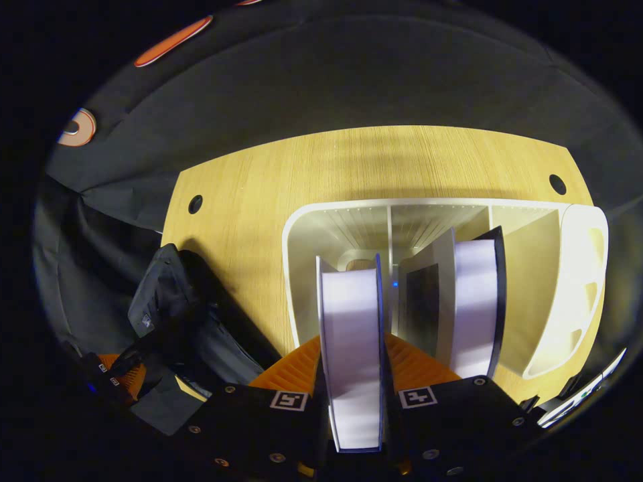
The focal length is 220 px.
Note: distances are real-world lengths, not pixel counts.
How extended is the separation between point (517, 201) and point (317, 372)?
0.660 feet

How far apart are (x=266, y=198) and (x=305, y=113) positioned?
7.77 inches

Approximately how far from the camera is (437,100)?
0.786 ft

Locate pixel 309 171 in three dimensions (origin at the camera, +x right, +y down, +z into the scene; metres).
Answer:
(-0.025, -0.150, 0.389)

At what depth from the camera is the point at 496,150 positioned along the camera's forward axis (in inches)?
11.34

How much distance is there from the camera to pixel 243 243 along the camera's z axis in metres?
0.40

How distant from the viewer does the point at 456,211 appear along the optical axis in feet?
0.49

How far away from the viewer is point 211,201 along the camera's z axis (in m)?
0.45

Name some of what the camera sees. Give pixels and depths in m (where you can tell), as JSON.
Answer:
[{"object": "cream plastic bookshelf", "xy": [576, 281]}, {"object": "light wooden counter", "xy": [291, 181], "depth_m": 0.396}]

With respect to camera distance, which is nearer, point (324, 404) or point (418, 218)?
point (324, 404)

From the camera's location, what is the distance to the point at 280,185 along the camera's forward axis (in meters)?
0.40

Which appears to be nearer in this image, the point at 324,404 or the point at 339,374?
the point at 324,404

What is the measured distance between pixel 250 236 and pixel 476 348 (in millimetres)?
390

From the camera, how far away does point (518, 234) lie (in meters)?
0.17

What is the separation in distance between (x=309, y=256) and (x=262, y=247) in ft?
0.64

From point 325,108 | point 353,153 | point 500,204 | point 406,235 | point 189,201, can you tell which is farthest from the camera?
point 189,201

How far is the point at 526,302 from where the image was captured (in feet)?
0.48

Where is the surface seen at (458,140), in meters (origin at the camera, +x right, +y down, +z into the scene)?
(0.261, -0.229, 0.316)
